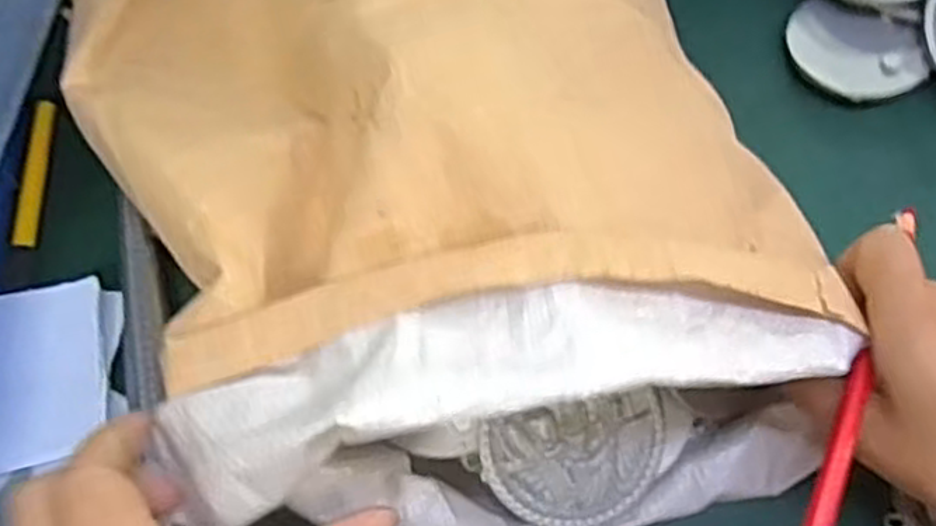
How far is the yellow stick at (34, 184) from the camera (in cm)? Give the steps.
Opposite edges: (46, 100), (23, 249)
Actual span ≈ 7.2 cm
Span in pixels = √((46 − 23)² + (249 − 100)²) = 151 px
Focal length ≈ 950 px
Depth = focal length × actual span / span in pixels = 950 × 7.2 / 151 = 45.3 cm
